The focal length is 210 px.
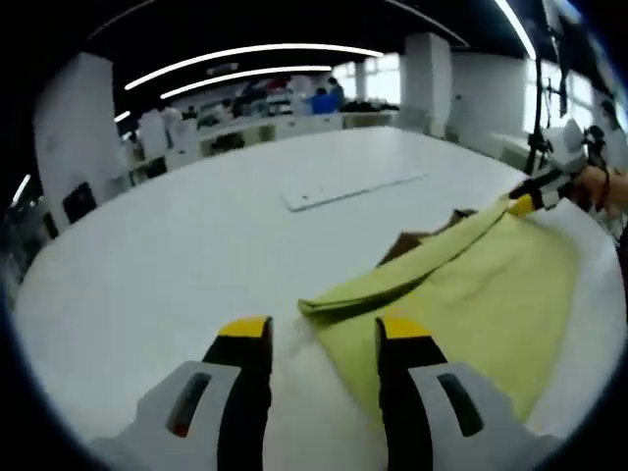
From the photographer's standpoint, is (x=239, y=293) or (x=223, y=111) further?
(x=223, y=111)

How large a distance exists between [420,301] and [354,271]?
6.8 centimetres

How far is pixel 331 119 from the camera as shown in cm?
209.6

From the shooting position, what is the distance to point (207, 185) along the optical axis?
1.408 ft

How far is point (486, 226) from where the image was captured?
0.692ft

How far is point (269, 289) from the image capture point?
0.584ft

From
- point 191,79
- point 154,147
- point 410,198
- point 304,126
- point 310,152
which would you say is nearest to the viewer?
point 410,198

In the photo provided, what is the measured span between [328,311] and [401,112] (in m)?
2.485

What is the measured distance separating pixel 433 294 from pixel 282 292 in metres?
0.129

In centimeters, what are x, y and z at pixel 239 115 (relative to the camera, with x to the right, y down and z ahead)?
(-219.0, -307.1, 464.4)

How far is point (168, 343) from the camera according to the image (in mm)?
125

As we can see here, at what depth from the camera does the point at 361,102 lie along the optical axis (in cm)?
229.7

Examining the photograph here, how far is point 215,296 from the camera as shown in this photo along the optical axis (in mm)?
172

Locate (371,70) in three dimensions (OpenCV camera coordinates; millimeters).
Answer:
(1314, -4285, 4254)

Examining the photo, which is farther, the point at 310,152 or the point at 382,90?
the point at 382,90

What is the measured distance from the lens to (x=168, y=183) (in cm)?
52.0

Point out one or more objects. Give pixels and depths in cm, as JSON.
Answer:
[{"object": "yellow garment", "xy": [470, 294], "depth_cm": 14.1}, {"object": "flat template", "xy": [348, 186], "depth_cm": 34.7}, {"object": "white table", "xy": [177, 255], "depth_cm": 22.5}]

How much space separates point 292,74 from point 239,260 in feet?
21.367
